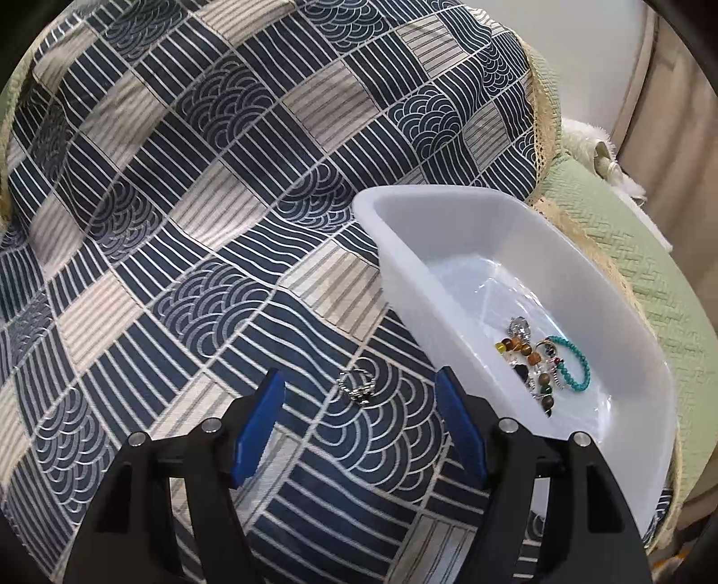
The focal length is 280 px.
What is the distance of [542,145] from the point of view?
0.918ft

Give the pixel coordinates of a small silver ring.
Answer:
(357, 385)

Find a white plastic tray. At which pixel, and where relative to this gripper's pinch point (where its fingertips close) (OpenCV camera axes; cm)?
[449, 198], offset (7.7, -12.1, 8.4)

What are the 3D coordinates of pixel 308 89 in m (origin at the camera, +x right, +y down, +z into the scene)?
(-0.045, -0.195, 0.201)

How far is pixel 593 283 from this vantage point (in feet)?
0.603

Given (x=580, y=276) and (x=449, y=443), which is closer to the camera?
(x=449, y=443)

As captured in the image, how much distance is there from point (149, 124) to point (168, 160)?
0.045 meters

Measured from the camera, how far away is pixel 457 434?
85mm

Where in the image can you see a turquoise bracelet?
(572, 364)

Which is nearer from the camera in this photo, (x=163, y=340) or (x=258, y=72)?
(x=163, y=340)

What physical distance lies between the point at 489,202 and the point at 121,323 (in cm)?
33.1

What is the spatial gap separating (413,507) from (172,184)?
310mm

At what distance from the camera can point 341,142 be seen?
0.242 meters

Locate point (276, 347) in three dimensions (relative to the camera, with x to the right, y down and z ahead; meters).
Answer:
(-0.049, 0.030, 0.162)

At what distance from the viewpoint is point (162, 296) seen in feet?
0.556

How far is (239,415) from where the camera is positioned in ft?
0.255

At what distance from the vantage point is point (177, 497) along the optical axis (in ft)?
0.291

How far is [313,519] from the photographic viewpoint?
99 mm

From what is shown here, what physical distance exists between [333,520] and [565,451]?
10.5 cm

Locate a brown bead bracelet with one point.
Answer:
(530,355)

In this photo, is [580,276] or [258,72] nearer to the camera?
[258,72]
